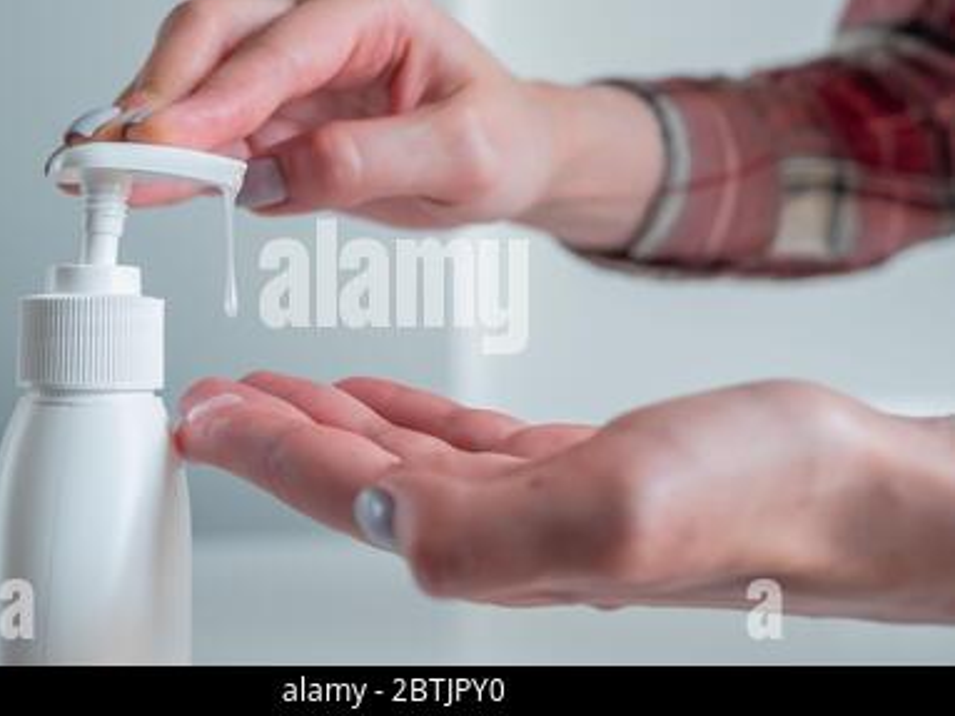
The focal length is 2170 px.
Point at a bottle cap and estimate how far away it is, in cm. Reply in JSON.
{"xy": [100, 288], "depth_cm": 49.8}
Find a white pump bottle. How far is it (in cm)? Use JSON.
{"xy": [93, 447], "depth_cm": 48.7}
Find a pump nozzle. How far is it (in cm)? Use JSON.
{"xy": [118, 183], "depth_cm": 49.8}
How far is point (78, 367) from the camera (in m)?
0.489
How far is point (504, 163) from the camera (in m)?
0.633
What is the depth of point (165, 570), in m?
0.494
